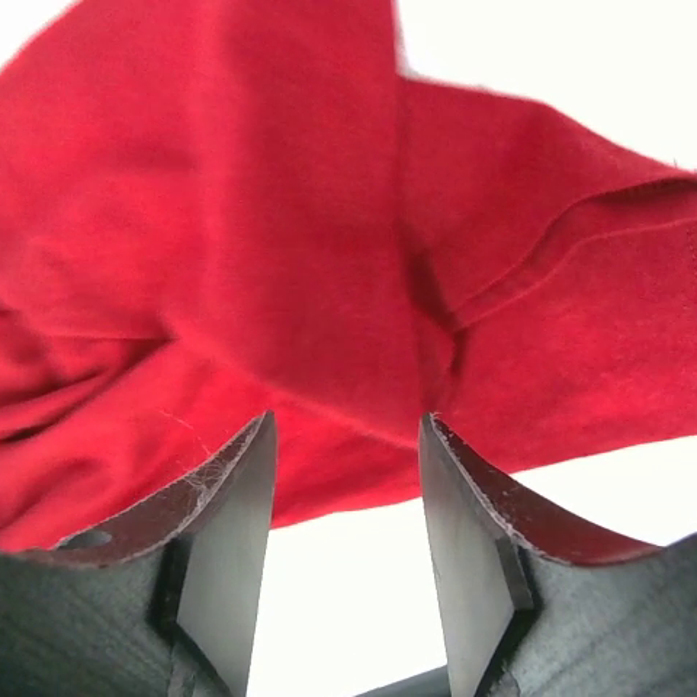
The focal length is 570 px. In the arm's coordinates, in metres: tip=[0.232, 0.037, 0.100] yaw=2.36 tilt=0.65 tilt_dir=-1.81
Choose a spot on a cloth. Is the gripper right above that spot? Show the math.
Cloth: at (256, 234)
Going straight down, the gripper lands at: (393, 376)
Error right in the image: about -0.047 m
Error up in the image: about 0.045 m
Image right, in the arm's axes = (cos(yaw), sin(yaw)) = (cos(2.36), sin(2.36)) = (-0.710, 0.704)
Image up, in the arm's axes = (-sin(yaw), cos(yaw)) = (-0.704, -0.710)
Move = error right * image right + error up * image up = -0.047 * (-0.710, 0.704) + 0.045 * (-0.704, -0.710) = (0.002, -0.065) m
Goal = tip + move = (0.232, 0.037) + (0.002, -0.065) = (0.234, -0.028) m
Distance to move = sqrt(0.002^2 + (-0.065)^2) = 0.065 m
Lined up (within 0.02 m)? 0.065 >= 0.02, so no
